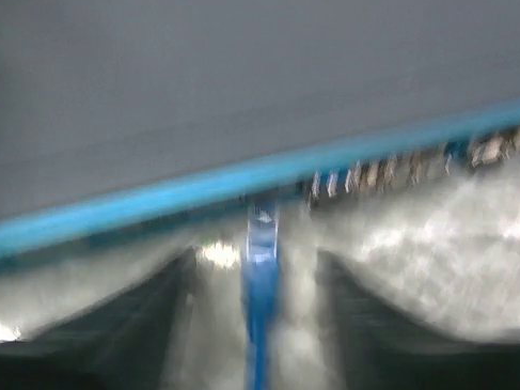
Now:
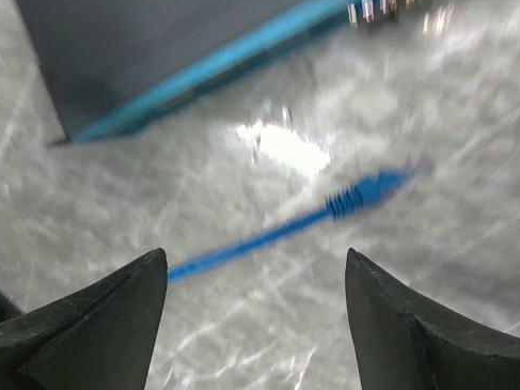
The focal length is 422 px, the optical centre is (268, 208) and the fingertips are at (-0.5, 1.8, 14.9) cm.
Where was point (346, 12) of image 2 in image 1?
[309, 181]
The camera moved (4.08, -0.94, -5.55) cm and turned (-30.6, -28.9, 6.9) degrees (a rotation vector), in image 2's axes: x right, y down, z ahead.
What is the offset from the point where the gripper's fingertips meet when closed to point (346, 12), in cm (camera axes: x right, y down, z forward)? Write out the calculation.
In image 1: (309, 181)
Lens distortion: small
Without the rotation = (309, 181) rotated by (30.6, 28.9, -6.9) degrees = (584, -152)
Shift in x = 584 - 346 = 238 px
Pixels from centre = 584 - 268 = 316 px
Depth = (focal length * move right - pixels from centre * move ahead) / shift = (422 * 4.08 - 316 * (-5.55)) / 238 = (1721.76 - (-1753.8)) / 238 = 3475.56 / 238 = 14.6 cm
Right of the camera = (x - centre x) * depth / focal length = (346 - 268) * 14.6 / 422 = 2.7 cm
Down from the camera = (y - centre y) * depth / focal length = (12 - 208) * 14.6 / 422 = -6.8 cm
From the fingertips = (right, down, depth) - fingertips = (2.7, -6.8, 14.6) - (-0.5, 1.8, 14.9) = (3.2, -8.6, -0.3) cm
Between the fingers? no
